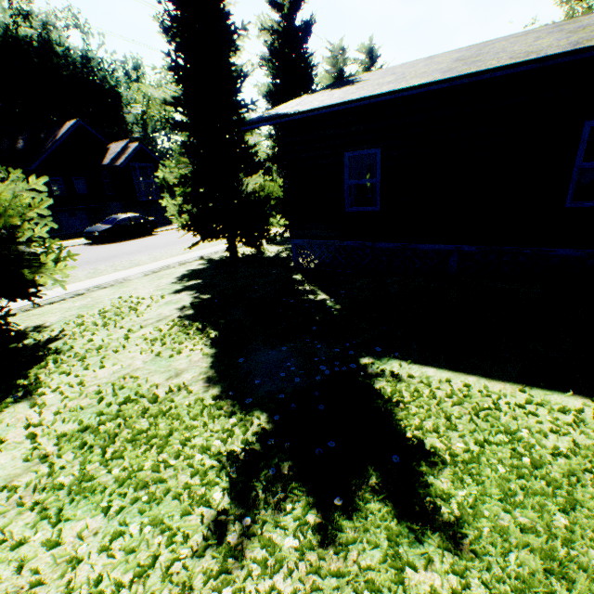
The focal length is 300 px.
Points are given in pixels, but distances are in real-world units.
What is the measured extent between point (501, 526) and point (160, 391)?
4.32 meters

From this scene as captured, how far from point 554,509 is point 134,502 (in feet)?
12.4

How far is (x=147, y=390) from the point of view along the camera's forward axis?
15.0 feet

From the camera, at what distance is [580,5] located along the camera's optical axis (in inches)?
1254

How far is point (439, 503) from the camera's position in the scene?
2.63 m

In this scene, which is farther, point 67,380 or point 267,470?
point 67,380

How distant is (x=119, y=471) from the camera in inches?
125

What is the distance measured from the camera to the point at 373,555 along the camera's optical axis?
7.70 ft

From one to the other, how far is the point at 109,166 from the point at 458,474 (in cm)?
3521

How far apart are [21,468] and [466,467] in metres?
4.81

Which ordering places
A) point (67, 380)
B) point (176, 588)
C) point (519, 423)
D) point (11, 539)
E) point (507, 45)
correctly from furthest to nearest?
point (507, 45) → point (67, 380) → point (519, 423) → point (11, 539) → point (176, 588)

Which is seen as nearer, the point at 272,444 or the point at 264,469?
the point at 264,469

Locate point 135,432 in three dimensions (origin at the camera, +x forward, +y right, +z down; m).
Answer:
(3.67, -1.99, 1.68)

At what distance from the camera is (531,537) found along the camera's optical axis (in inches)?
92.4

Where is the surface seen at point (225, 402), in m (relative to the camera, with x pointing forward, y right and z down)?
(4.08, -0.97, 1.45)

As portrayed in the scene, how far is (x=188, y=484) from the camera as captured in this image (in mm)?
2982

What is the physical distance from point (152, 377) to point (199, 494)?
8.31ft

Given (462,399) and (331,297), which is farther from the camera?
(331,297)

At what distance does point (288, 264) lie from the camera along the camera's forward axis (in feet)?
37.1

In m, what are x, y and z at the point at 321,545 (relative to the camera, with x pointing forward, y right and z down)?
(2.44, 0.20, 2.04)

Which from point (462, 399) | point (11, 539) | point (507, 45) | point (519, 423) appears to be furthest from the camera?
point (507, 45)

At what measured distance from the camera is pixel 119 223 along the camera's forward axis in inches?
823

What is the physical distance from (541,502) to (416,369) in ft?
6.94
